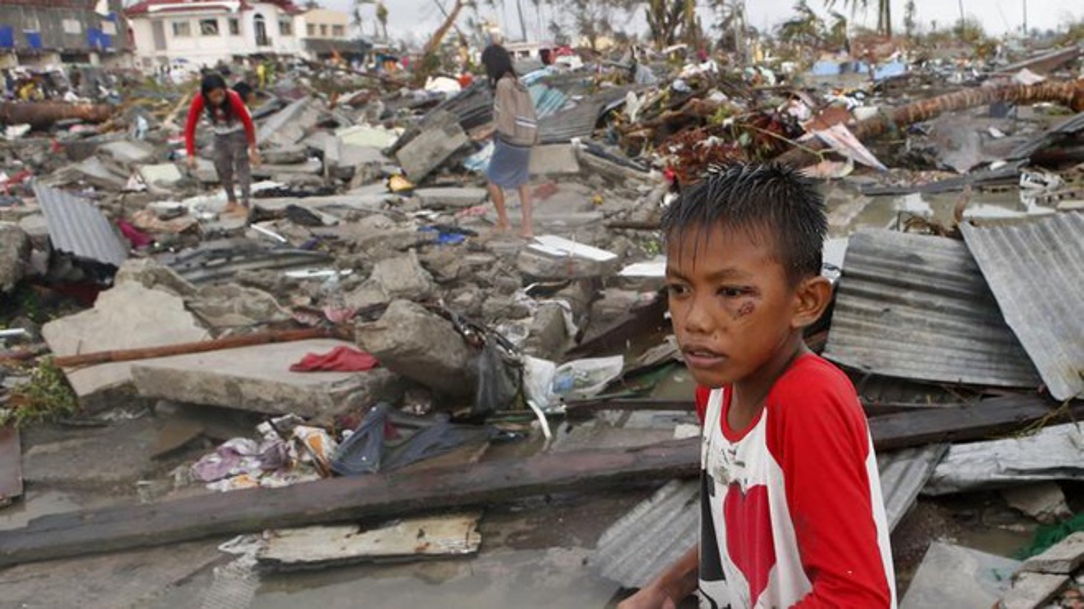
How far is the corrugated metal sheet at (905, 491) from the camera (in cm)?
309.2
